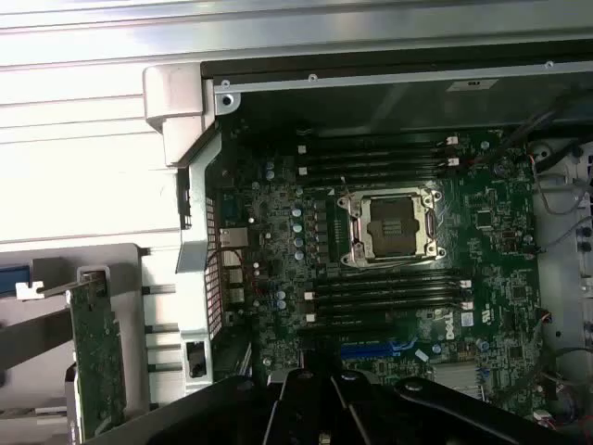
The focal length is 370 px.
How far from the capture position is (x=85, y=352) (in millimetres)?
294

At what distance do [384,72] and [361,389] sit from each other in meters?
0.184

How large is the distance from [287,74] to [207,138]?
0.060 metres

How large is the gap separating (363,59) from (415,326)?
0.252 meters

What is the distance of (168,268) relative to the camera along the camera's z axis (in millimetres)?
370

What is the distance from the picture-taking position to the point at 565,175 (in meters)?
0.360

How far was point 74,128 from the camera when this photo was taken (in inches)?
14.69

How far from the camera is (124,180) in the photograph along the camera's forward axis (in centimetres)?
37.2

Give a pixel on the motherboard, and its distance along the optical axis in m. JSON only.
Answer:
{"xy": [278, 251], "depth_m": 0.353}

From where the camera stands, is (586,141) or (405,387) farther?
(586,141)

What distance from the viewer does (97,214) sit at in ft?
1.218

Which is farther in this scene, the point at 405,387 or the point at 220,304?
the point at 220,304

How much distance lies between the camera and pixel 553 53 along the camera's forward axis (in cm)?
22.7

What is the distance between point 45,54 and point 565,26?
53.3 cm

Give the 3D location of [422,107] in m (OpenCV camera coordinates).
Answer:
(0.099, -0.094, 0.285)

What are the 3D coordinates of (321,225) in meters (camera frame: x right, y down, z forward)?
(0.024, -0.001, 0.348)

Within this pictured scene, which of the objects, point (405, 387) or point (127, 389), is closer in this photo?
point (405, 387)

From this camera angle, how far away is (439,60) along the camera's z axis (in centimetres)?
22.3
